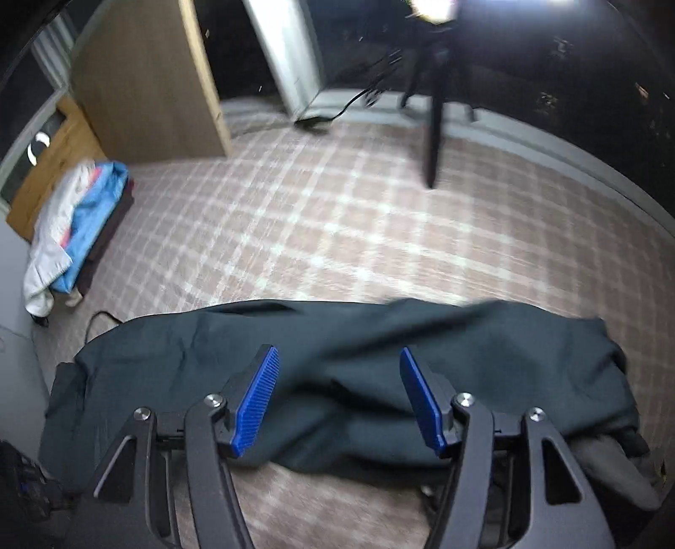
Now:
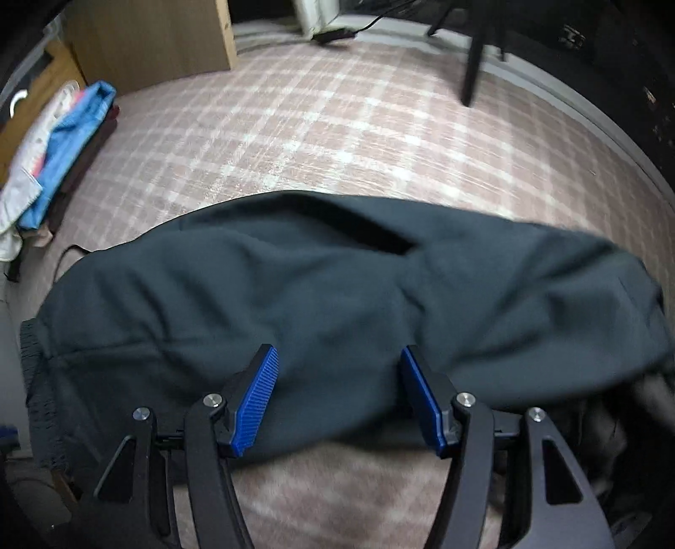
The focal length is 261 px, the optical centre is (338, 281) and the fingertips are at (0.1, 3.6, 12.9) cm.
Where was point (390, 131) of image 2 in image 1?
[357, 232]
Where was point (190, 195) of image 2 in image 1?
[202, 289]
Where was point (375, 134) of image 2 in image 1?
[344, 236]
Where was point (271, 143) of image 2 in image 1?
[261, 246]
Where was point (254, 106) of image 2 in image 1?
[247, 204]
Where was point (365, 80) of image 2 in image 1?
[341, 172]
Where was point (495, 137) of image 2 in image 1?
[454, 219]
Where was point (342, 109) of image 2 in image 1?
[319, 210]
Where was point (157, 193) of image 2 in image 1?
[175, 281]
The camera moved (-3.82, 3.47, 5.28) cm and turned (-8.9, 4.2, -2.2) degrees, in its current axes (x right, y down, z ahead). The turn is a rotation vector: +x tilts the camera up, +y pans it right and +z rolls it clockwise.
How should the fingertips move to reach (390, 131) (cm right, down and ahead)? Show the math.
Match in image 1: (357, 232)
Lens distortion: too large to triangulate
Depth by eye ≈ 17.7 cm
Right of the camera ≈ 4.0 cm
Down from the camera ≈ -11.6 cm
From the fingertips = (right, down, depth) - fingertips = (4.0, -11.6, 17.7) - (0.1, 3.6, 12.9) = (3.9, -15.2, 4.8) cm
Between the fingers? no
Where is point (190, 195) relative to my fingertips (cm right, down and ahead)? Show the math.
Match in image 1: (202, 289)
Lens distortion: too large to triangulate
Depth by eye ≈ 18.0 cm
Right of the camera ≈ -12.1 cm
Down from the camera ≈ -7.0 cm
From the fingertips = (right, down, depth) - fingertips = (-12.1, -7.0, 18.0) - (0.1, 3.6, 12.9) = (-12.2, -10.6, 5.1) cm
Between the fingers? no
